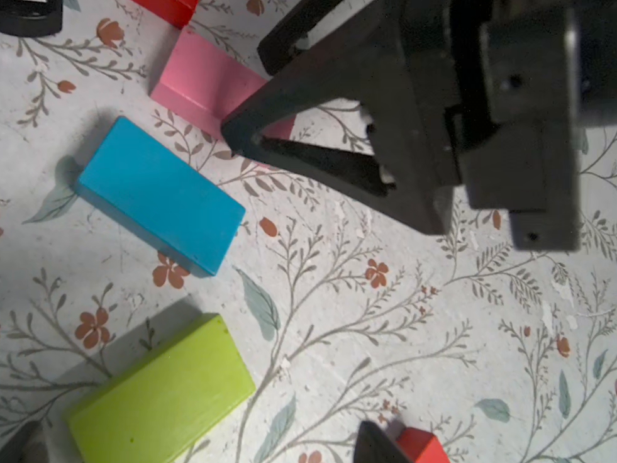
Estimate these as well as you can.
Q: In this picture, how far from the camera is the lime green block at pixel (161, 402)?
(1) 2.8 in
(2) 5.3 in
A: (2) 5.3 in
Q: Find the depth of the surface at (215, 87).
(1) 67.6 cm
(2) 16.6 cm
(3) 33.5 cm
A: (2) 16.6 cm
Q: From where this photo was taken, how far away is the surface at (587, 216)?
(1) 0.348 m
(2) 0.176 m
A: (1) 0.348 m
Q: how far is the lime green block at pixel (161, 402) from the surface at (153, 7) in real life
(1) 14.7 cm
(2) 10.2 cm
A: (1) 14.7 cm
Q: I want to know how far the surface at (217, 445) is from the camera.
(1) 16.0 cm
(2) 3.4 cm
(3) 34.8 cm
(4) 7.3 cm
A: (1) 16.0 cm
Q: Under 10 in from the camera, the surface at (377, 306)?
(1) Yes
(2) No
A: (1) Yes
